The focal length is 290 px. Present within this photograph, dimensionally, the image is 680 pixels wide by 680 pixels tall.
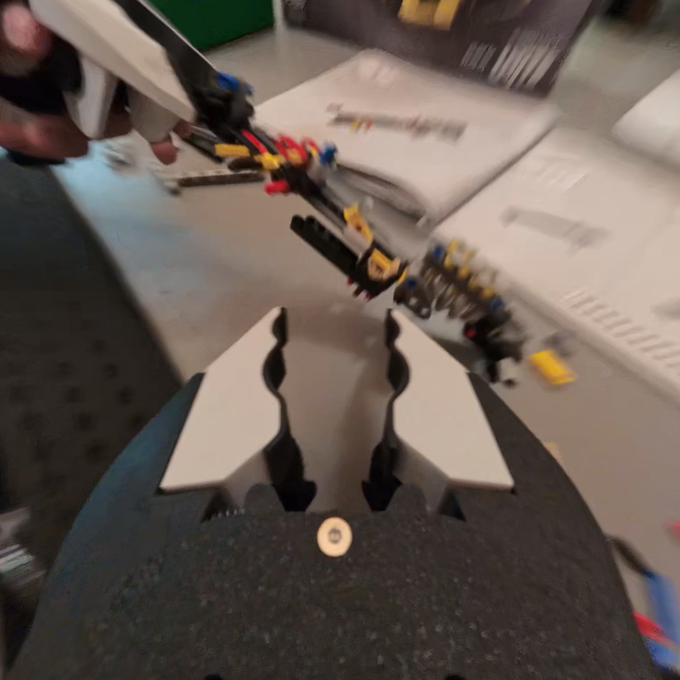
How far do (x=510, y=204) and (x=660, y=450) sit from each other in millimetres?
205

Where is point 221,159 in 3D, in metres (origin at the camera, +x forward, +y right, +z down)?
(0.293, -0.122, -0.185)

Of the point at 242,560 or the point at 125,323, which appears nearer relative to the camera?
the point at 242,560

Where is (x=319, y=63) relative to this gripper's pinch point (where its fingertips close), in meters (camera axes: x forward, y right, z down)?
(0.223, -0.026, -0.348)

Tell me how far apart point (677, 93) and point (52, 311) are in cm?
64.0

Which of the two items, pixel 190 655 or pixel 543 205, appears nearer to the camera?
pixel 190 655

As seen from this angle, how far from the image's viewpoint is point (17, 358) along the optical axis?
187 mm

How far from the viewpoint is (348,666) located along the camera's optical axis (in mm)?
37

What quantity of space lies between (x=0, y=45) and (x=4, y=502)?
219 millimetres

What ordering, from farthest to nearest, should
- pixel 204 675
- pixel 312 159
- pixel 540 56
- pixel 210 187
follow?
pixel 540 56 > pixel 210 187 > pixel 312 159 > pixel 204 675

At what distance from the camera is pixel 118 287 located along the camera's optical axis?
8.76 inches

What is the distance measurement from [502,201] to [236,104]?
22.6 cm

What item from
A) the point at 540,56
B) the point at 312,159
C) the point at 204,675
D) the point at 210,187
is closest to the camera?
the point at 204,675

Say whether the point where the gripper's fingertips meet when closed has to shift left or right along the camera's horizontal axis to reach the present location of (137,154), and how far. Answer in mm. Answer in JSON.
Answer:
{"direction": "left", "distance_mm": 214}

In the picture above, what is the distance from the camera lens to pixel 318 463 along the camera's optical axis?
0.171 metres

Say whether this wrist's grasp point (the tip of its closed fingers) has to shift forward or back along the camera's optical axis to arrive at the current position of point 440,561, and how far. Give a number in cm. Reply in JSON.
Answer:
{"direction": "back", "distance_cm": 10.6}

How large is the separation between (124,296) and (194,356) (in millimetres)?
79

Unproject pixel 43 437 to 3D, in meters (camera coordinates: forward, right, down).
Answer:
(0.166, -0.172, 0.057)

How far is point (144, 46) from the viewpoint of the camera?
11.7 cm

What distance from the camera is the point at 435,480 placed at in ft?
0.209

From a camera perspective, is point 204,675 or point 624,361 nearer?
point 204,675

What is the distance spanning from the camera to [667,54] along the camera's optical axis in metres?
0.361

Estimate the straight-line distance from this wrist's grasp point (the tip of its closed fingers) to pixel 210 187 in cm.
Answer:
22.3

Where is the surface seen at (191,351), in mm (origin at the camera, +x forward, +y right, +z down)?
(207, -108, 9)

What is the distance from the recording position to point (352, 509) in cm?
16.0

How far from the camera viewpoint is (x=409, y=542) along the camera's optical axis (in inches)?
1.92

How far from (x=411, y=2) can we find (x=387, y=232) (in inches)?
12.21
